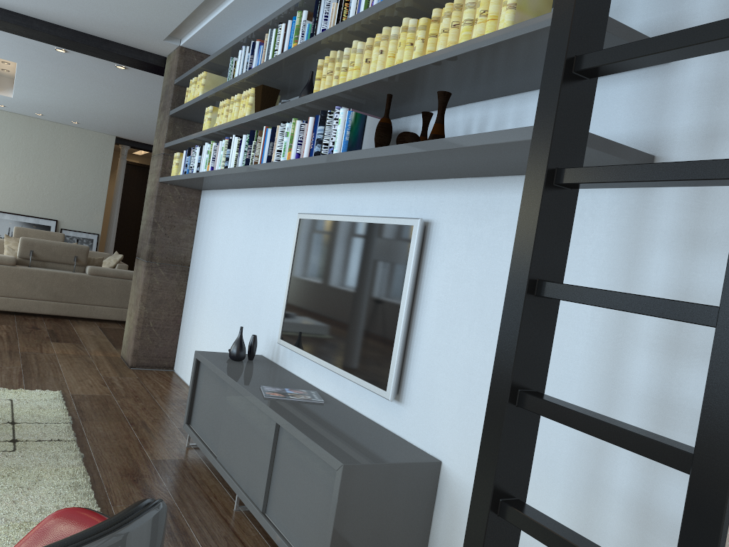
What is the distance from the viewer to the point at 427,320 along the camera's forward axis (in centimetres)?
270

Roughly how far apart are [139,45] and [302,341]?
12.8ft

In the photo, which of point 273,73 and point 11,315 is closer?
point 273,73

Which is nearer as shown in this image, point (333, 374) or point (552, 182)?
point (552, 182)

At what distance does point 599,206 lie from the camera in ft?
6.58

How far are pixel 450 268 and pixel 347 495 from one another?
3.21 ft

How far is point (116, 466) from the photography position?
348cm

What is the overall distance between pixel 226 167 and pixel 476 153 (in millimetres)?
2573

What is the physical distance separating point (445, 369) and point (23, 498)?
6.60 ft

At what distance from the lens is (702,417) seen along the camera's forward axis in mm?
1101

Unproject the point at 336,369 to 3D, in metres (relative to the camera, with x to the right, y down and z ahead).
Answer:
(-0.14, 0.48, 3.19)

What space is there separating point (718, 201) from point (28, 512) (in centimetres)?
291

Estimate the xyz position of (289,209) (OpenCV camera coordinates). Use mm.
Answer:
(-492, -417, 4134)

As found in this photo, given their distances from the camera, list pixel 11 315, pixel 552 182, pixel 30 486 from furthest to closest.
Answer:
pixel 11 315
pixel 30 486
pixel 552 182

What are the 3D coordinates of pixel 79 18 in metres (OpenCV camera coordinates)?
(-2.45, -2.19, 5.43)

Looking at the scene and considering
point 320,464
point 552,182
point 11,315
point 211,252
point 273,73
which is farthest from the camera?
point 11,315

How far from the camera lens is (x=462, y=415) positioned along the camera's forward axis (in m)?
2.43

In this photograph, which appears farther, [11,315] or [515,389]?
[11,315]

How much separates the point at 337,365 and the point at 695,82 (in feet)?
6.71

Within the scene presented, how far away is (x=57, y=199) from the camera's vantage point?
1232cm

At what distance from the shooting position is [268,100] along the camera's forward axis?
3967mm

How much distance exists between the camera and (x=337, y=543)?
90.3 inches

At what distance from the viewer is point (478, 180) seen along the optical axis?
2.53 metres
